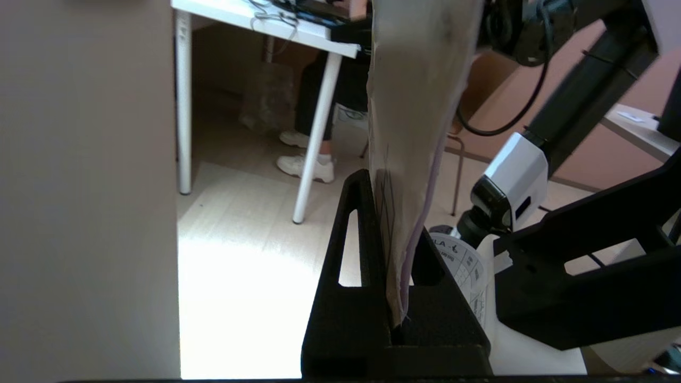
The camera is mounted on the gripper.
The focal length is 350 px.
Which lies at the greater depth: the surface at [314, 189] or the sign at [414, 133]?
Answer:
The surface at [314, 189]
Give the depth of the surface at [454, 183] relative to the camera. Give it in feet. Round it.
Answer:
Approximately 6 ft
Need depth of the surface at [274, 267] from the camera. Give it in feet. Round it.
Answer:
Approximately 4 ft
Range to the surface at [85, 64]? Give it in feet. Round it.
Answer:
Approximately 1 ft
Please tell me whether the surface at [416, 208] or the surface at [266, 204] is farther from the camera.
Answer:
The surface at [266, 204]
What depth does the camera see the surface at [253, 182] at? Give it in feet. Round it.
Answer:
Approximately 5 ft
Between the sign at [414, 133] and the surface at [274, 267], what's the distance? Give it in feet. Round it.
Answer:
Approximately 4 ft
